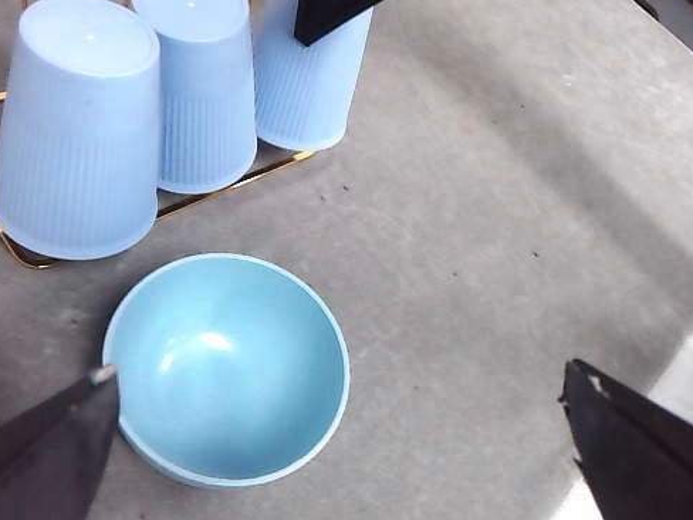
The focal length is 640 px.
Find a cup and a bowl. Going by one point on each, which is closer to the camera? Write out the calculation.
Cup: at (71, 192), depth ≈ 29.9 cm
Bowl: at (226, 348), depth ≈ 36.4 cm
Compare the depths: 29.9 < 36.4
Closer to the camera: cup
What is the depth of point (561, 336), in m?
0.481
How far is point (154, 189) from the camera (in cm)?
34.4
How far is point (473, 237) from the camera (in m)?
0.508
